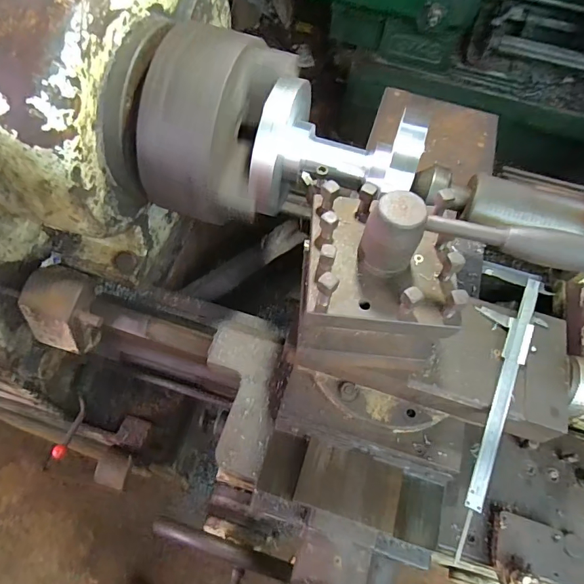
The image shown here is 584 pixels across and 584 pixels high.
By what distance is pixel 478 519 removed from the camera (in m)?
0.523

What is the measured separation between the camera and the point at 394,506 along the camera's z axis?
508 mm

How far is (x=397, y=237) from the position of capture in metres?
0.364

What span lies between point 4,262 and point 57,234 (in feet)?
0.279

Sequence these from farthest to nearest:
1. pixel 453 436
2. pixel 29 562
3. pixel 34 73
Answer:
pixel 29 562 > pixel 453 436 > pixel 34 73

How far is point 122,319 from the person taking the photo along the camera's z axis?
26.16 inches

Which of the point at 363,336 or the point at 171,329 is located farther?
the point at 171,329

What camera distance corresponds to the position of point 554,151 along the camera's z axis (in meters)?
1.675

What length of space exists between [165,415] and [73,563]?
652 mm

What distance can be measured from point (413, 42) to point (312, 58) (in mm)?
1029

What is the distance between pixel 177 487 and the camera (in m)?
1.301

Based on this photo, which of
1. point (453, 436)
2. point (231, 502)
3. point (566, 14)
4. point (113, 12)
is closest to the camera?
point (113, 12)

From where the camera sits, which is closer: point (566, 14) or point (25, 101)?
point (25, 101)

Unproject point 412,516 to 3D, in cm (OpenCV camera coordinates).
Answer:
(14.3, 26.7, 52.3)

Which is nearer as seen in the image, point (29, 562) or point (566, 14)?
point (29, 562)

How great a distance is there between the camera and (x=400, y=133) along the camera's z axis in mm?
478

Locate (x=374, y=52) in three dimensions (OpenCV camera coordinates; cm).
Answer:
(31.9, -92.8, 170.5)

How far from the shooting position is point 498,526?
0.512 meters

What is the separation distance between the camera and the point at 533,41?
61.63 inches

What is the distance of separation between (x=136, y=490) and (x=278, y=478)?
100.4 centimetres

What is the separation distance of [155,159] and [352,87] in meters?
1.555

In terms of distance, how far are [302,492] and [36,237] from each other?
1.795 ft

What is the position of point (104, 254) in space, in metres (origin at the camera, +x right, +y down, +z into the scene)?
(-0.296, -0.058, 0.693)
